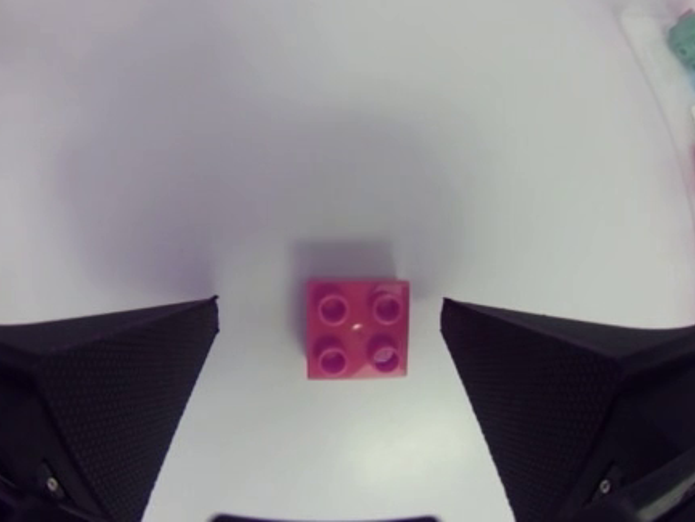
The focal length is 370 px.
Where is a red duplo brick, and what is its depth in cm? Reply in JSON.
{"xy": [357, 330], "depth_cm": 10.5}
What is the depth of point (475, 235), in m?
0.131
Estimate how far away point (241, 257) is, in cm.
12.6
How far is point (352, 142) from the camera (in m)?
0.132
